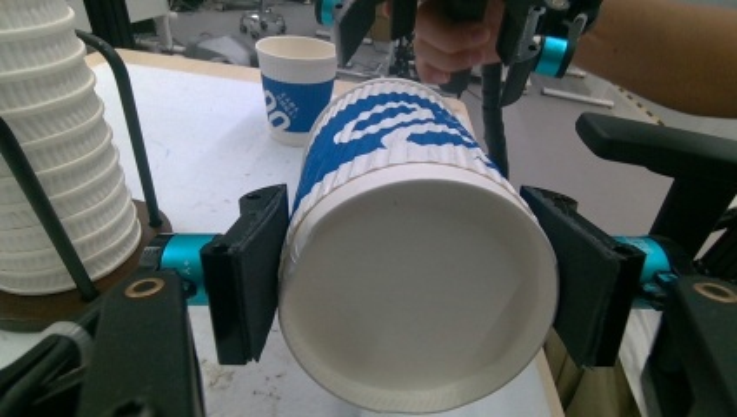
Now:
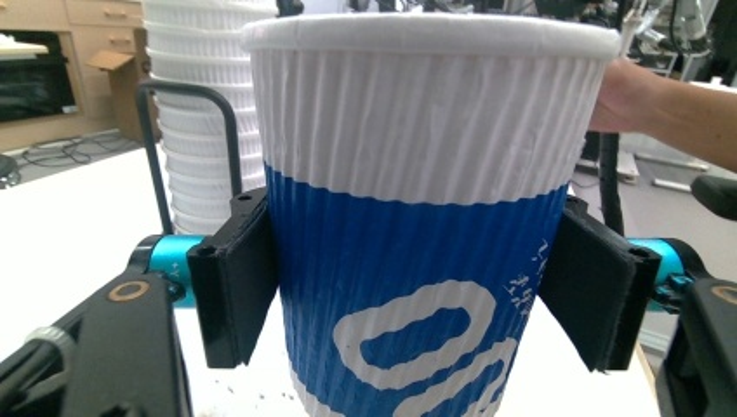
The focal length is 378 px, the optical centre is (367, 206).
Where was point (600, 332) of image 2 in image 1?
on the gripper
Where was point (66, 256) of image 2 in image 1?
out of view
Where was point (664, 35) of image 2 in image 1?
out of view
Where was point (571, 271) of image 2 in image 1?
on the gripper
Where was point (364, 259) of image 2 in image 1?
moved
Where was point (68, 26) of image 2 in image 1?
out of view
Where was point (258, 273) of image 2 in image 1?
on the gripper
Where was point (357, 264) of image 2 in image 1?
moved
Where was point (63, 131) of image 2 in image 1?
out of view
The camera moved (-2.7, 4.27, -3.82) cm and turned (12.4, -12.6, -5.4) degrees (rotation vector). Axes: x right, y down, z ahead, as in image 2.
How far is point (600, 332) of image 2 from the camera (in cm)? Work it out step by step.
In image 1: it moves with the camera, so can't triangulate
Estimated depth ~ 7.3 cm
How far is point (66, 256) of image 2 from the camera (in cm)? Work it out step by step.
In image 1: out of view, so can't triangulate
Estimated depth ~ 26.7 cm
